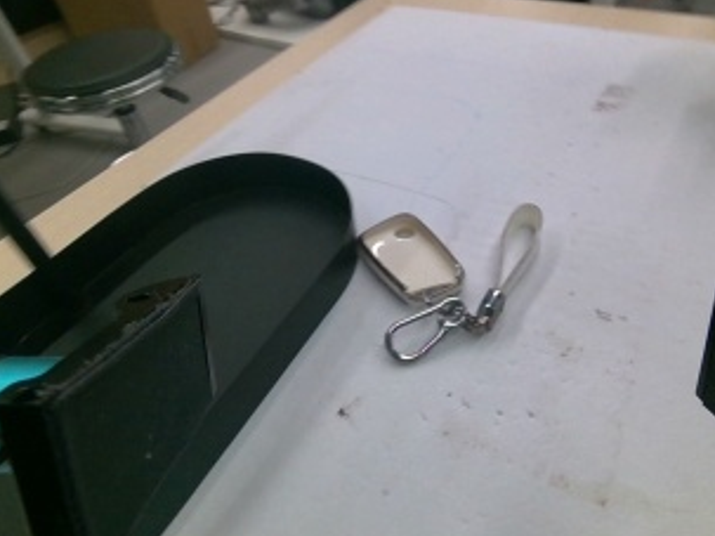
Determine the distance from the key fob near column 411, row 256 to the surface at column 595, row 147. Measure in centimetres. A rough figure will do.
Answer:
19 cm.
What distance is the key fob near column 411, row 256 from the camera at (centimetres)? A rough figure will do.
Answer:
30 cm.
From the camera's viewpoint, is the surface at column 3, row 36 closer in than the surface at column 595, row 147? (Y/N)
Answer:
N.
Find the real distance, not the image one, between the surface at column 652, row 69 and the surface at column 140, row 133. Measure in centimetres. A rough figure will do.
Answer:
123 cm.
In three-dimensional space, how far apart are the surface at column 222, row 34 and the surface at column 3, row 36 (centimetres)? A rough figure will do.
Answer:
89 cm.
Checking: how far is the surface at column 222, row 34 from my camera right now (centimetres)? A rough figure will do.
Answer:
237 cm.
